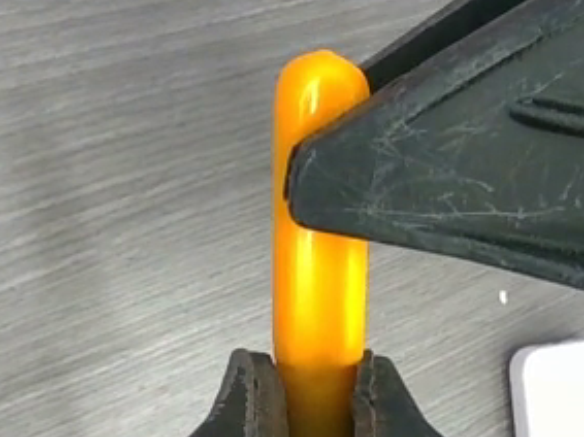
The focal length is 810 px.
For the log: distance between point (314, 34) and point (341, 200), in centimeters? Measured point to point, point (314, 34) and point (341, 200) are 21.2 centimeters apart.
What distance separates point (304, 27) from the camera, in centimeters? Measured from the camera, point (304, 27) is 32.1 centimeters away.
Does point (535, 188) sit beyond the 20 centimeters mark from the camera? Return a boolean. False
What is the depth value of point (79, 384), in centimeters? Point (79, 384) has a depth from the camera of 27.0 centimeters.
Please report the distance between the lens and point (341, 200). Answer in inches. From the viewpoint of this photo, point (341, 200) is 4.8 inches away.
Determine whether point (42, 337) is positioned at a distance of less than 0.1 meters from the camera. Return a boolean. False
